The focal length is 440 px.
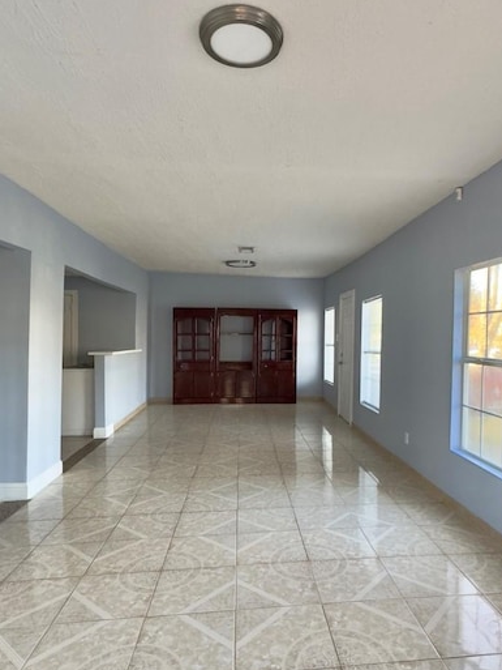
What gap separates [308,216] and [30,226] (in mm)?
2376

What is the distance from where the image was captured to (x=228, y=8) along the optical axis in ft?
5.14

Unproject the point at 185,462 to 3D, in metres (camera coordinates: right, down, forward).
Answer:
(-0.66, 1.38, 4.76)

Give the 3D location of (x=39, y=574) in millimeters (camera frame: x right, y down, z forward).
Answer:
(-1180, 1363, 2598)

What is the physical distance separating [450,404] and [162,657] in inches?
104

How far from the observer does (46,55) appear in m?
1.90

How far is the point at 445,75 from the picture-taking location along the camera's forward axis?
1.84 meters

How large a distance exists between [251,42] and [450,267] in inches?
96.1

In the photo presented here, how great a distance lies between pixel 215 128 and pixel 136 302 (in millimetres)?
5310

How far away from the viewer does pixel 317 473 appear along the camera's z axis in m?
4.32

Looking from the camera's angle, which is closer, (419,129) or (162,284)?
(419,129)

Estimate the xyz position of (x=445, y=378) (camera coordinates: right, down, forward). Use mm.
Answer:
(1646, 367, 3529)

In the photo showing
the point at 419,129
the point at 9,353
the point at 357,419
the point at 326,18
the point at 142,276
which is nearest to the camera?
the point at 326,18

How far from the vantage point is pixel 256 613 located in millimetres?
2117

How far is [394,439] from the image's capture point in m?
4.70

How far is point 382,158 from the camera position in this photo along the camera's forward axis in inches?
109

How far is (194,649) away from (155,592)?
1.71ft

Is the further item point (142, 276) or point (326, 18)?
point (142, 276)

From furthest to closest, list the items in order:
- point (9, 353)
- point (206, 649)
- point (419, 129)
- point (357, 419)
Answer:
1. point (357, 419)
2. point (9, 353)
3. point (419, 129)
4. point (206, 649)

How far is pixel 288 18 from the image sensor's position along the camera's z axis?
5.21ft

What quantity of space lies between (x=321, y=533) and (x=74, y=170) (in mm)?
3043

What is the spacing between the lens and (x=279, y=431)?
625cm

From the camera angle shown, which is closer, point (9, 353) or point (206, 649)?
point (206, 649)
